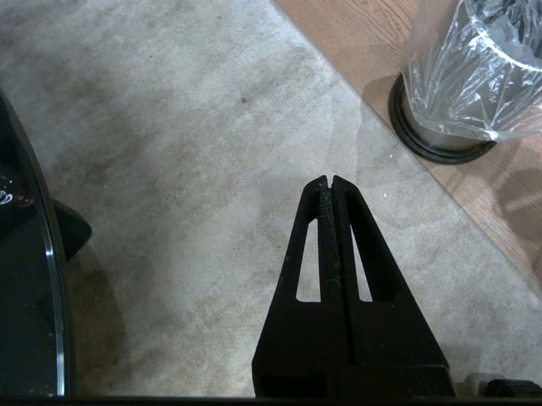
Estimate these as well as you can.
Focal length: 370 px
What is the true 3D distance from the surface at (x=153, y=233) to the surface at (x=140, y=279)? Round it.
About 9 cm.
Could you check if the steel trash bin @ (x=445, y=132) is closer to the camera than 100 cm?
Yes.
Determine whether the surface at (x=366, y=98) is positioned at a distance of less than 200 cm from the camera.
Yes.
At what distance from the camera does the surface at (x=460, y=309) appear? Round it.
About 64 cm.
